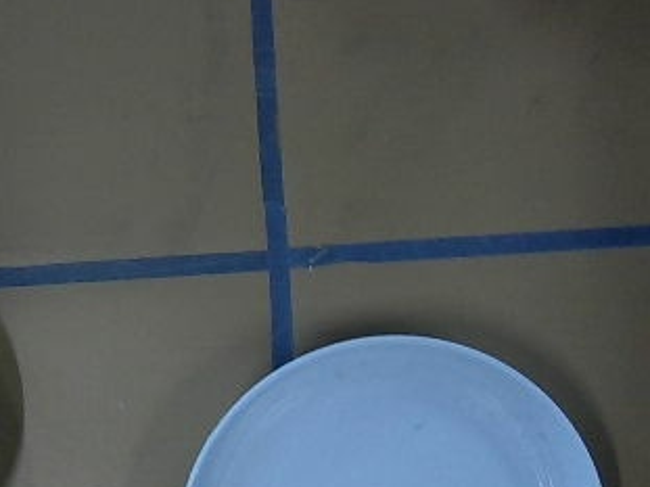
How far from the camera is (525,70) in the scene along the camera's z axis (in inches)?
18.38

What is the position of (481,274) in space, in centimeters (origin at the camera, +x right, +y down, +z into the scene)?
(7.4, 1.5, 46.9)

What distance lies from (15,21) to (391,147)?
18.4 centimetres

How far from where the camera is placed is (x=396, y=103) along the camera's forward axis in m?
0.463

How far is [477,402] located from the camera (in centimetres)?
46.7

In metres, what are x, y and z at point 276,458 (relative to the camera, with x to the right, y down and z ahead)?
(-0.023, 0.103, 0.459)

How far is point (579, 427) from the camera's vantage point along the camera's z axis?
0.474 metres

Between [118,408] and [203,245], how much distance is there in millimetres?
89

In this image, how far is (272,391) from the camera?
0.448 meters

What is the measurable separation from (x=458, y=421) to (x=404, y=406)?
0.027 metres

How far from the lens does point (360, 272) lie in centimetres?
46.5

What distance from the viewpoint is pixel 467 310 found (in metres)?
0.469

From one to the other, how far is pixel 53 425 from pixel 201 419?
0.072 m

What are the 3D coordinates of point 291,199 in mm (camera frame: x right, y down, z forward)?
(-16, -21, 461)

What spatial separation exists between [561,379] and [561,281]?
0.155 ft

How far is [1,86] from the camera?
451 millimetres

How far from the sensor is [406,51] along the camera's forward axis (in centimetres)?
46.3

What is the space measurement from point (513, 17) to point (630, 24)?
0.054 meters
